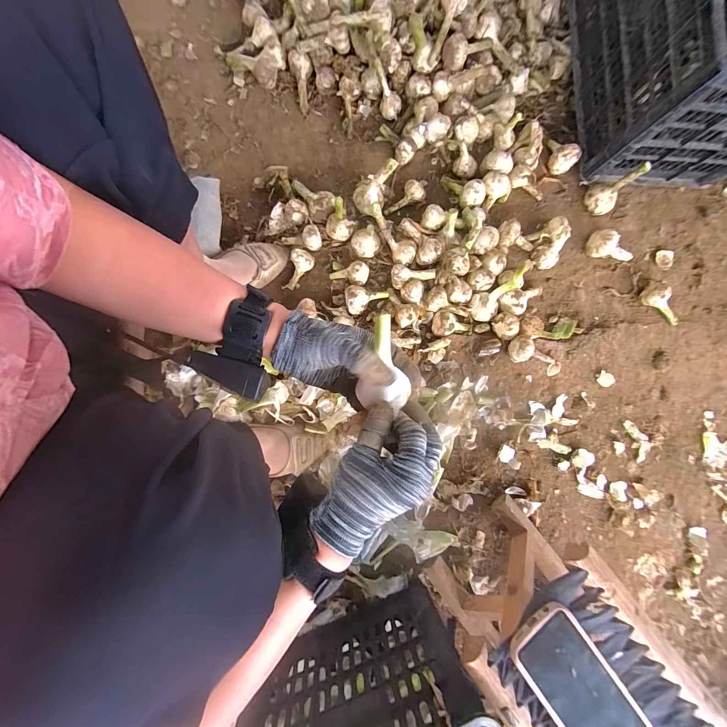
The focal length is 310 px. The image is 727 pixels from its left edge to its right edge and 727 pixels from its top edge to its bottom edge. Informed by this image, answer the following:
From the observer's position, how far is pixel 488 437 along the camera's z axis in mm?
560

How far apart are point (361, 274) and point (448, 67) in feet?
1.45

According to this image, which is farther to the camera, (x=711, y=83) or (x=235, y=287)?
(x=711, y=83)

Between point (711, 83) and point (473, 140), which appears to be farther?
point (473, 140)

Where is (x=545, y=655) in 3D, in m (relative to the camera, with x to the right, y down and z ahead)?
(0.189, 0.304, 0.322)

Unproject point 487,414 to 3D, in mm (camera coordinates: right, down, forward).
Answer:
(225, 93, 560)

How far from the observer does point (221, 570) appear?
0.542ft

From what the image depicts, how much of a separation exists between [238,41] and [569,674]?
1.16 metres

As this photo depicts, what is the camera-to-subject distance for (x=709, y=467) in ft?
1.90

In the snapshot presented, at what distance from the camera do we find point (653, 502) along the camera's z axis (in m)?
0.56

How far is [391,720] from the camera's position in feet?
1.10

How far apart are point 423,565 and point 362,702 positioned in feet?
0.63

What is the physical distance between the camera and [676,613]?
1.790ft

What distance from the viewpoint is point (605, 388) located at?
22.78 inches

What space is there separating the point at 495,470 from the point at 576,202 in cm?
55.6

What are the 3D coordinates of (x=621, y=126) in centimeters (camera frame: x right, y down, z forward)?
(46.0, -42.2, 55.1)

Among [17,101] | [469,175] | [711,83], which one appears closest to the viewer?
[17,101]

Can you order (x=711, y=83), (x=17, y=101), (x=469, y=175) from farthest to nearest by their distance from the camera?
(x=469, y=175), (x=711, y=83), (x=17, y=101)

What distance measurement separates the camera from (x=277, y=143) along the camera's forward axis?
0.64 metres

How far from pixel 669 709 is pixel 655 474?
1.187ft

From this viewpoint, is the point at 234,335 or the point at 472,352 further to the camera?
the point at 472,352

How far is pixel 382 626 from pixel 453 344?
0.45m

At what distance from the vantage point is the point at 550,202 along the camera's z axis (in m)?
0.64
